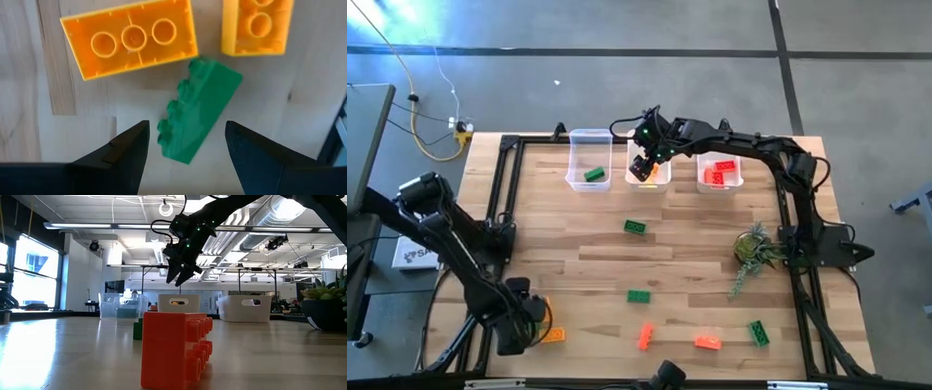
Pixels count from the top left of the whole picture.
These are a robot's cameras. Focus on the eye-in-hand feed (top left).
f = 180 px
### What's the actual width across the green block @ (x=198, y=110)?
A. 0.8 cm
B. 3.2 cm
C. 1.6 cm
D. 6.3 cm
B.

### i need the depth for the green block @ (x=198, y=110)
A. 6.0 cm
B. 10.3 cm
B.

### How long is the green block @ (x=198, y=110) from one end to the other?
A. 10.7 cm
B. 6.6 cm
B.

